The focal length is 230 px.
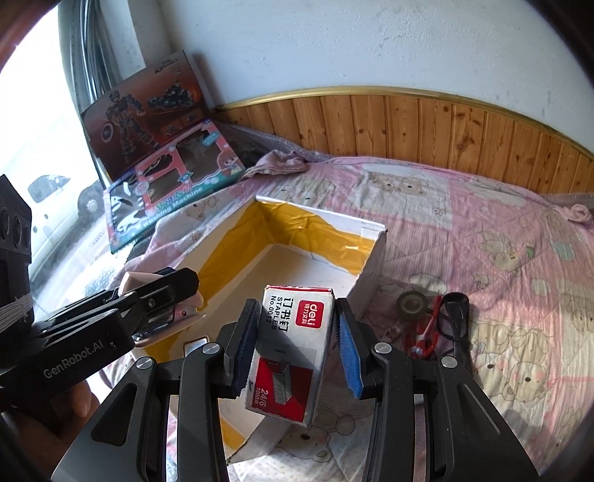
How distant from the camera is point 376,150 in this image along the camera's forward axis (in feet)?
1.939

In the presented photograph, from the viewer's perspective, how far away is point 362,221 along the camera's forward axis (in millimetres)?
279

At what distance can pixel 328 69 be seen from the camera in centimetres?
47.7

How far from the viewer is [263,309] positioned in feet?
0.374

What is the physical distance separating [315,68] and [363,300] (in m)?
0.598

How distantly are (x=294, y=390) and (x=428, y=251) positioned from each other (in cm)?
37.2

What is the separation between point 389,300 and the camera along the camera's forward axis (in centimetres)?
32.0

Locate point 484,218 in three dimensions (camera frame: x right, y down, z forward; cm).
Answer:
(42.7, -6.1, 37.9)

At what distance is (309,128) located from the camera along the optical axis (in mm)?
638

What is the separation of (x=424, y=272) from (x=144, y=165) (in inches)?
33.65

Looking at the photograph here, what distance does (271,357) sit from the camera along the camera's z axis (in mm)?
101

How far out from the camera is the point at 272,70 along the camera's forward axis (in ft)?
1.761

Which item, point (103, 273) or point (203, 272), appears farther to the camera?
point (103, 273)

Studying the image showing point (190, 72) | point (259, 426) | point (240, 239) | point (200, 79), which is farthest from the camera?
point (200, 79)

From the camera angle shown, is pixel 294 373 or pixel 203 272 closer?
pixel 294 373

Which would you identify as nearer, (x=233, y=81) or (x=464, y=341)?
(x=464, y=341)

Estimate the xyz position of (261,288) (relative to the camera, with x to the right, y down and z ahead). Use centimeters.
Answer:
(-5.6, 7.4, 38.8)

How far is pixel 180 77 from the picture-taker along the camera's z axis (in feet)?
1.858

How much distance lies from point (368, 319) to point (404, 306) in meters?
0.055

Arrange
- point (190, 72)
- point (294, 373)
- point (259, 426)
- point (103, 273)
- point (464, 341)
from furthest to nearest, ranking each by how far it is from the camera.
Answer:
point (190, 72), point (103, 273), point (464, 341), point (259, 426), point (294, 373)

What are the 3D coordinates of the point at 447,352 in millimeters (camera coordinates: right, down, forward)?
(210, 146, 235)

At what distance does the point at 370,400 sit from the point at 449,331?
0.147 meters

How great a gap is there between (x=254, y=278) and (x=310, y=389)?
0.327 m
